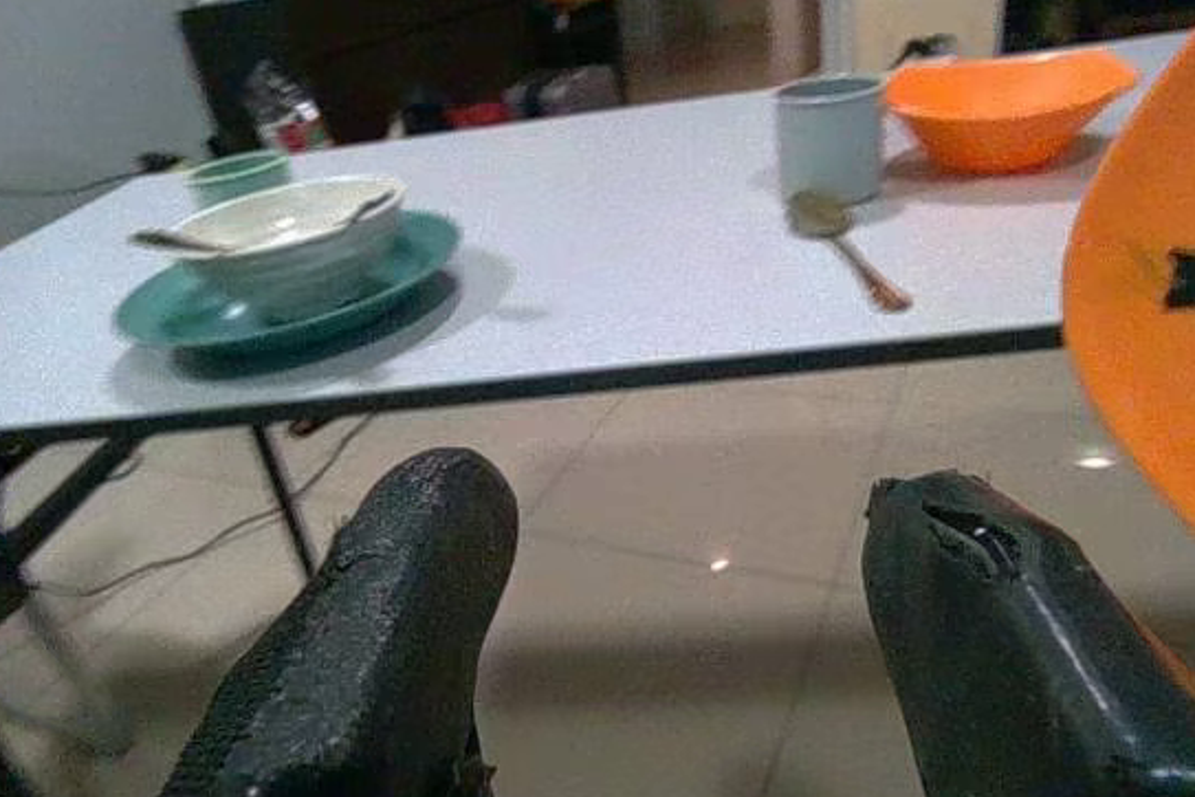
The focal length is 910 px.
[request] Should a person facing the camera turn left to look at the cup?
[reply] Yes
[request] Which side of the frame, left or right, holds the cup?
[reply] Right
